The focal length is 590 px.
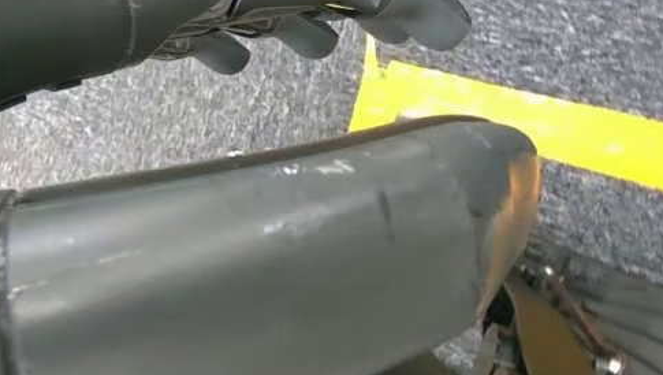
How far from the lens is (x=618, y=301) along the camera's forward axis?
413mm

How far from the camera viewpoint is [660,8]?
0.400 meters

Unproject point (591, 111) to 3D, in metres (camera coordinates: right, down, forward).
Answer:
(0.185, -0.054, 0.425)

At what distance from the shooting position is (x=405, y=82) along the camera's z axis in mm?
501

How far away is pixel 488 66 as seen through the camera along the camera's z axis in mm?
463

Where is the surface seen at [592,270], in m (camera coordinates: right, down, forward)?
(0.184, 0.058, 0.425)

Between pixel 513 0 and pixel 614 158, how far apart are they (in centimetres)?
14.0

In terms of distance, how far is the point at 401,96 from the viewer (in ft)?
1.652

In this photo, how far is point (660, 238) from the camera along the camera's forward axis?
1.340ft

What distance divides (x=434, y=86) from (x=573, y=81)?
10.8cm

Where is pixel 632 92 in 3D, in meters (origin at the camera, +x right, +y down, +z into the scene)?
(0.207, -0.066, 0.411)

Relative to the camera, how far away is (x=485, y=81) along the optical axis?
1.525 ft

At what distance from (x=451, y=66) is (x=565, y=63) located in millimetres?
87

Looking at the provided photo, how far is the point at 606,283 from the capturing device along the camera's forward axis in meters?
0.417

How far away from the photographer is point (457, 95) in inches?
18.81
